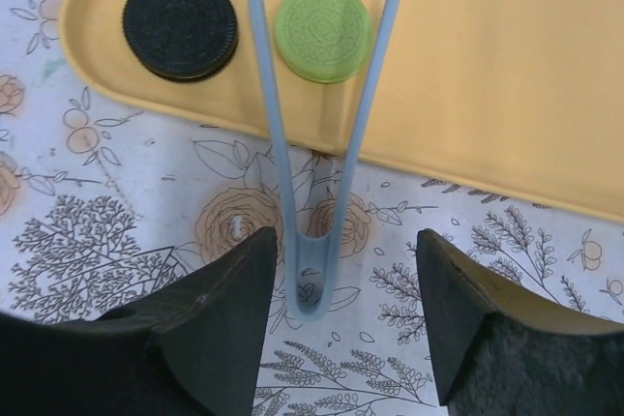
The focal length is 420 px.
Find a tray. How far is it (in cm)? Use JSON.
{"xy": [556, 99], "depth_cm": 20.3}
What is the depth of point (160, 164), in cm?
17.8
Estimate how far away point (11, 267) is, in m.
0.165
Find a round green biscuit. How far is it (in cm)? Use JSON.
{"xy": [322, 26], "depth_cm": 18.5}
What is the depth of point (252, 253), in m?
0.116
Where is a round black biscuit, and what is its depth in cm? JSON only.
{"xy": [180, 28], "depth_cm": 17.1}
